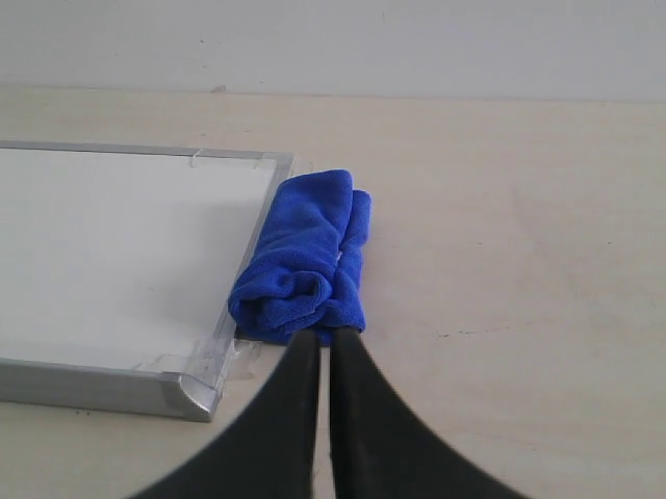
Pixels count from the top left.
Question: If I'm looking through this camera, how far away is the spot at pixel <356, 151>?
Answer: Around 55 cm

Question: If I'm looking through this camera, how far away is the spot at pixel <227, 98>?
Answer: Around 67 cm

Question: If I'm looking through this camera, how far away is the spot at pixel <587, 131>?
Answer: Around 58 cm

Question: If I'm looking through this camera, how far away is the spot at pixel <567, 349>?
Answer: Around 34 cm

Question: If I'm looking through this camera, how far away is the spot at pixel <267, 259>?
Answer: Around 34 cm

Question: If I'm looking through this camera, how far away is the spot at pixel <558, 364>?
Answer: Around 33 cm

